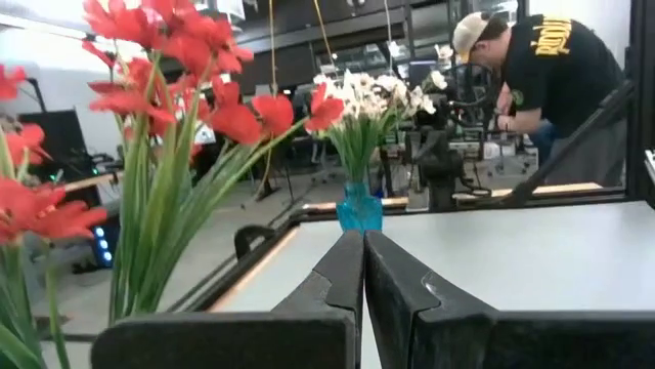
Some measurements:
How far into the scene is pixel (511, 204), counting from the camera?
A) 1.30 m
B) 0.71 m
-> B
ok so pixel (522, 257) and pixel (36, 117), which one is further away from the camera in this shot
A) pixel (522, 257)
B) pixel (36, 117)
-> B
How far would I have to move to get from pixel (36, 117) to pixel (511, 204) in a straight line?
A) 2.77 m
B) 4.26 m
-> B
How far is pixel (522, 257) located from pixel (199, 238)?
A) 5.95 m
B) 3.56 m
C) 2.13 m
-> B
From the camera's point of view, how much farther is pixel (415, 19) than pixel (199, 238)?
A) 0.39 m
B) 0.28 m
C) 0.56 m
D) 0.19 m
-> C
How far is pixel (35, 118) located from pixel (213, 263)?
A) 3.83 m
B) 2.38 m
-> B
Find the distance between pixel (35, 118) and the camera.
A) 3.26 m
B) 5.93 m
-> A
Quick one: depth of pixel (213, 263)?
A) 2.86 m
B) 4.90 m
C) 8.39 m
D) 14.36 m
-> A
